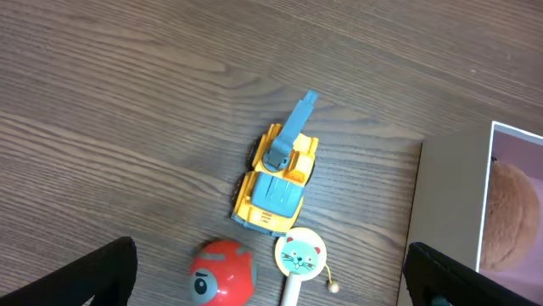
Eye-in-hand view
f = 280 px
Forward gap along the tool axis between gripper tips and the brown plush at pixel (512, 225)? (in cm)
12 centimetres
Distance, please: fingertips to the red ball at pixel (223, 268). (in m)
0.14 metres
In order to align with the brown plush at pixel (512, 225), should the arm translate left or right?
right
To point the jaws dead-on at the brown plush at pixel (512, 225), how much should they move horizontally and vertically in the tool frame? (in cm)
right by 21 centimetres and down by 9 centimetres
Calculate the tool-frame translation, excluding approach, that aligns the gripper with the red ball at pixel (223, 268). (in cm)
left by 4 centimetres and down by 11 centimetres
